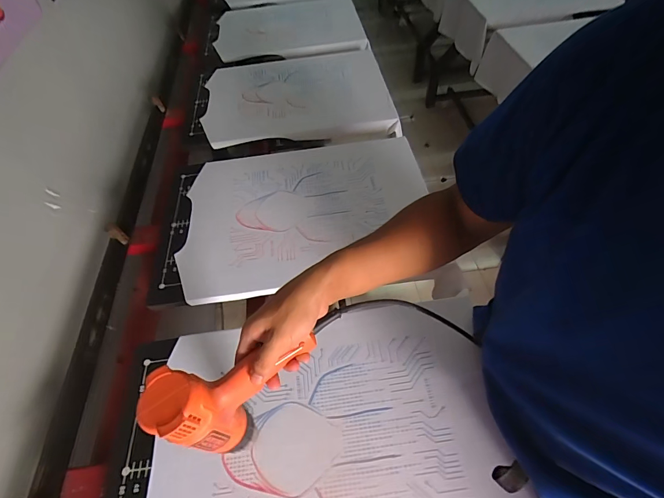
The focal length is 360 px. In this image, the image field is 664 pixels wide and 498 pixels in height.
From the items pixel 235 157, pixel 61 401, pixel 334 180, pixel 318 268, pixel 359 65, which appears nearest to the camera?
pixel 318 268

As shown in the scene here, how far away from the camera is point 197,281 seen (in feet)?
2.315

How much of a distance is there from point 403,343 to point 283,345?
0.303 m

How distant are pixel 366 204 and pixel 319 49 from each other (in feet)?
2.648

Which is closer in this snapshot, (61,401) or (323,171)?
(61,401)

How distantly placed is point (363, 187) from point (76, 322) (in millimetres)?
684

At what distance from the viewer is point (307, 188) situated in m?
0.849

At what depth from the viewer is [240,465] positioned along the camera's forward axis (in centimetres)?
51.2

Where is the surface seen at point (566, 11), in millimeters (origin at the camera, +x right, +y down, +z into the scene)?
(927, -936, 1413)

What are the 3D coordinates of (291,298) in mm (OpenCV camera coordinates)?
(-43, 52, 375)

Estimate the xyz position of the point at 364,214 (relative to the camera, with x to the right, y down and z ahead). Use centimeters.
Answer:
(7.3, -7.8, 80.9)

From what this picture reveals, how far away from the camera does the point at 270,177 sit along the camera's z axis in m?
0.883

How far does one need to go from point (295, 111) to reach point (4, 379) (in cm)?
92.4

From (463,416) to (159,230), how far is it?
750 millimetres

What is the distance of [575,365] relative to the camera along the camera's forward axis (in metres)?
0.298

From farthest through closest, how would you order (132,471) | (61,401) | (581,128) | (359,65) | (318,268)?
(359,65), (61,401), (132,471), (318,268), (581,128)

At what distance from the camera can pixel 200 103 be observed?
111.7 centimetres

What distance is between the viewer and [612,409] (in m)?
0.273

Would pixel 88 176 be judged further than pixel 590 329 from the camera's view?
Yes

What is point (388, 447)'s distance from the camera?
51.6 centimetres

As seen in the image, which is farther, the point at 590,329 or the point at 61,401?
the point at 61,401

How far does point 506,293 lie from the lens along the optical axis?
1.237 ft

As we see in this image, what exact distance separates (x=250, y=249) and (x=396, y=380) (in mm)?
390
